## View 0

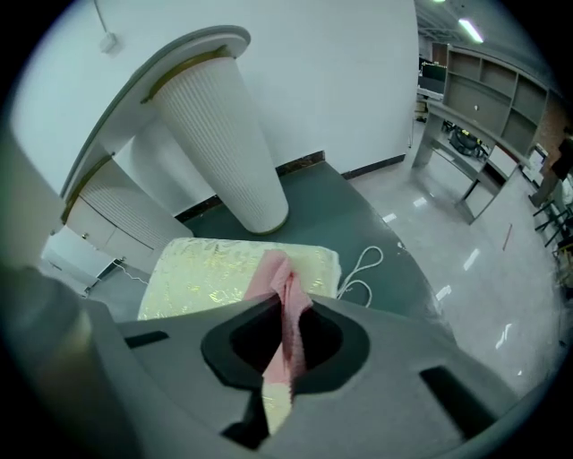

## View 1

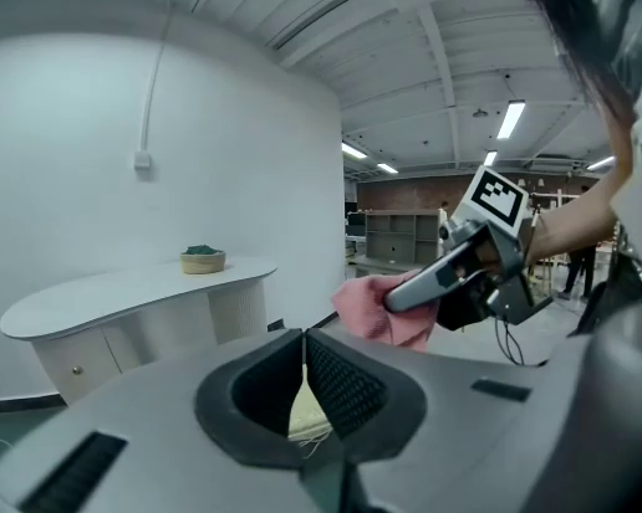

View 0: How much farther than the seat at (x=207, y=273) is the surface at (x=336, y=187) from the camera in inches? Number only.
25
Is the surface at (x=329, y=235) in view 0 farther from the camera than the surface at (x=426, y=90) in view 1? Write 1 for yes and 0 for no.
0
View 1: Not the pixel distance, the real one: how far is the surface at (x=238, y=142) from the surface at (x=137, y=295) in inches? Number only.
45
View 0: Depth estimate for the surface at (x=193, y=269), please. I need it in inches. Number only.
7
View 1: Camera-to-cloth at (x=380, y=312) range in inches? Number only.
8
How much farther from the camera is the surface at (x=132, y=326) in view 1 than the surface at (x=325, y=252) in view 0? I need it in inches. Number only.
22
